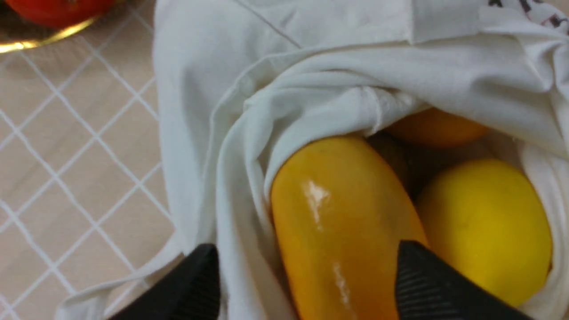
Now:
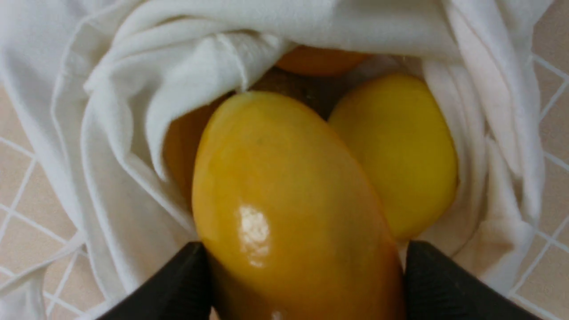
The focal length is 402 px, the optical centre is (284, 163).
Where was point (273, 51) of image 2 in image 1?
[406, 107]
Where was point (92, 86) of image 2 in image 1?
[252, 102]
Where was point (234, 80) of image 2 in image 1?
[370, 121]
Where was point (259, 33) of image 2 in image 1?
[399, 92]
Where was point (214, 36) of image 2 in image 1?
[361, 87]
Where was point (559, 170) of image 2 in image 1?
out of view
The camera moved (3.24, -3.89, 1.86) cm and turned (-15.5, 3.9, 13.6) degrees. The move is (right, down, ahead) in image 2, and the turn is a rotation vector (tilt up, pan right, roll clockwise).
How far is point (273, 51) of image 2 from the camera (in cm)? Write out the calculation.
In image 1: (406, 107)
Lens distortion: small
Without the rotation = (406, 107) rotated by (15.5, -3.9, -13.6) degrees = (355, -35)
Disparity in y = -35 - 51 = -86 px
Pixels from centre = -35 - 163 = -198 px
Depth = (focal length * move down - pixels from centre * move ahead) / disparity = (402 * (-3.89) - (-198) * 1.86) / (-86) = (-1563.78 - (-368.28)) / (-86) = -1195.5 / (-86) = 13.9 cm
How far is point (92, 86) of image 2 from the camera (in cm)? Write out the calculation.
In image 1: (252, 102)
Lens distortion: small
Without the rotation = (252, 102) rotated by (15.5, -3.9, -13.6) degrees = (192, -3)
Disparity in x = 192 - 92 = 100 px
Pixels from centre = 192 - 284 = -92 px
Depth = (focal length * move right - pixels from centre * move ahead) / disparity = (402 * 3.24 - (-92) * 1.86) / 100 = (1302.48 - (-171.12)) / 100 = 1473.6 / 100 = 14.7 cm
